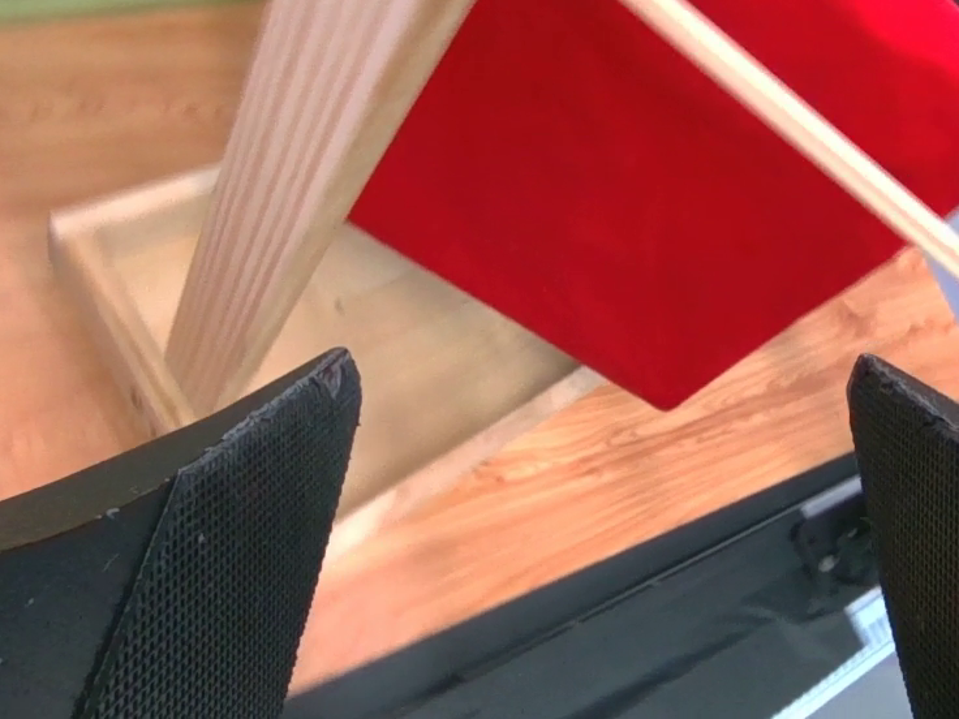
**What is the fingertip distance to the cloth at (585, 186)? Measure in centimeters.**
~25.1 centimeters.

